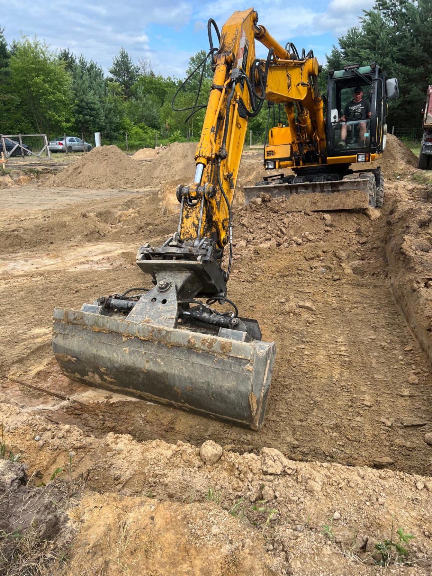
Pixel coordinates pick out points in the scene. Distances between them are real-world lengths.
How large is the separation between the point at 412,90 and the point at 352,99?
70.8 feet

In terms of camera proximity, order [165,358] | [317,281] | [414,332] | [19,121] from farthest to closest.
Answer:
1. [19,121]
2. [317,281]
3. [414,332]
4. [165,358]

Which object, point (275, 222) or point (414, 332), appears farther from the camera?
point (275, 222)

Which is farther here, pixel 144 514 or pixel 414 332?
pixel 414 332

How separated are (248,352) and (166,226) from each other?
7209mm

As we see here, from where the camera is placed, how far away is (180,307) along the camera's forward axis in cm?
322

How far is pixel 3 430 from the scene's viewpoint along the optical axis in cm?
283

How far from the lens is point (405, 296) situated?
4.52 metres

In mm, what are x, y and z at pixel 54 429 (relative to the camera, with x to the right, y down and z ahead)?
(-1149, 1003, 2838)

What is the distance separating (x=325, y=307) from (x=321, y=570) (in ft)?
11.3

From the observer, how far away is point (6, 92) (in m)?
31.6

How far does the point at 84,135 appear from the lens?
120 ft

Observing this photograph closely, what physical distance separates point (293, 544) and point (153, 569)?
0.65 metres

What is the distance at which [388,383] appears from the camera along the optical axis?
342cm

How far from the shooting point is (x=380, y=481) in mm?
2293

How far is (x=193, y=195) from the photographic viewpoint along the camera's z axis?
11.4 feet

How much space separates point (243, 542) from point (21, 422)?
1880 mm

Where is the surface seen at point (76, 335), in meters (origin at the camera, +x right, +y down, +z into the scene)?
(-1.10, 0.37, 3.16)

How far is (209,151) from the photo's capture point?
3600 millimetres

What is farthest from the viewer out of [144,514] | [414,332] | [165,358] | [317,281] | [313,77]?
[313,77]

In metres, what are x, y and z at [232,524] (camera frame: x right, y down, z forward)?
(0.08, 1.17, 1.97)

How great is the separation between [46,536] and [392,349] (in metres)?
3.30
